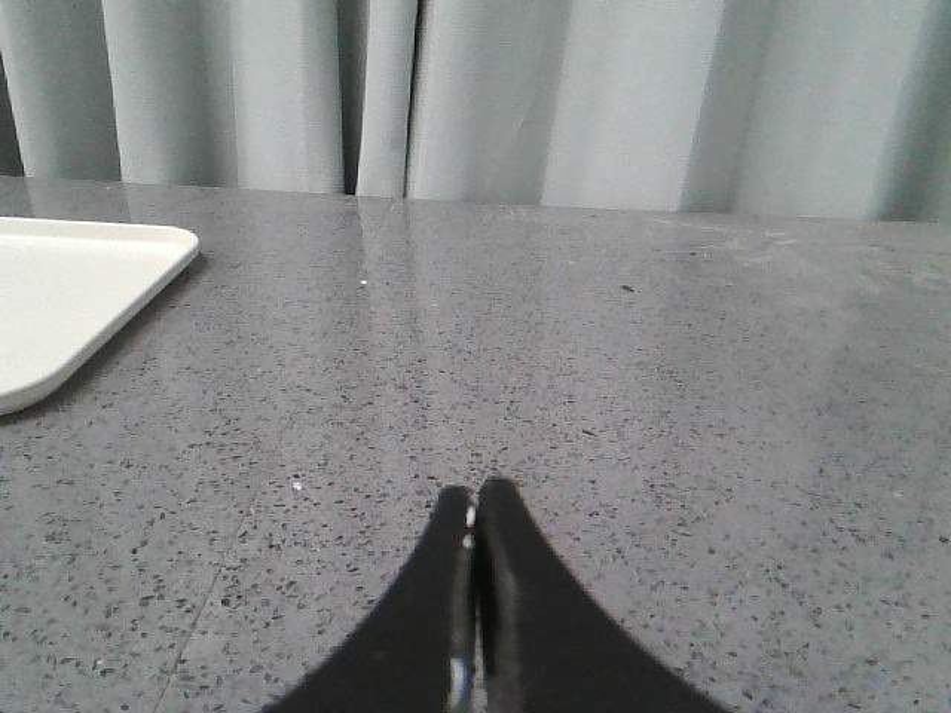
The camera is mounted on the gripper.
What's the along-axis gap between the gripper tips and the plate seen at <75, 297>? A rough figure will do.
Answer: 28 cm forward.
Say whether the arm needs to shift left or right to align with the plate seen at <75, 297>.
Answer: From what I can see, left.
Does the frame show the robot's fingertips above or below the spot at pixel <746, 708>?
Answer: In the frame, the robot's fingertips are above the spot at pixel <746, 708>.
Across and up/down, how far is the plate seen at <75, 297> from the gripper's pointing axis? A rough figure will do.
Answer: It's 22 cm left and 5 cm down in the gripper's frame.
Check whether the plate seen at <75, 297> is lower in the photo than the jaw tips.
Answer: No.
